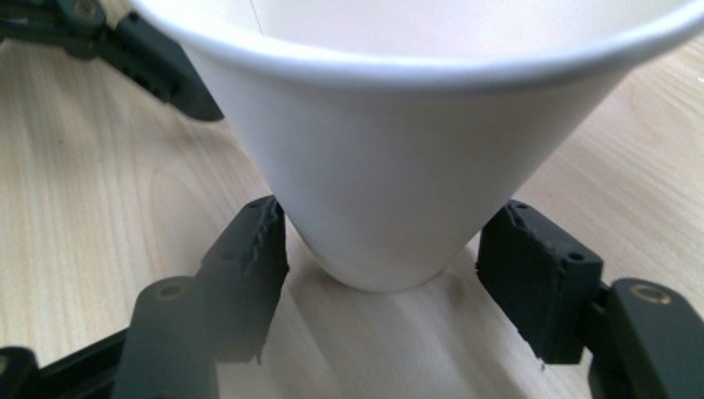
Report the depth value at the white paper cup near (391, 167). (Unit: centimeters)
Around 4.5 cm.
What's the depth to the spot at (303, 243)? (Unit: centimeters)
About 11.6 cm from the camera.
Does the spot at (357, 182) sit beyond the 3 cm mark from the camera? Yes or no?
yes
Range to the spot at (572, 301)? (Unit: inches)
Around 2.6 in.
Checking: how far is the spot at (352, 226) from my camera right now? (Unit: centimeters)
Around 6.1 cm.
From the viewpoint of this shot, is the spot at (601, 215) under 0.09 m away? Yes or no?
no
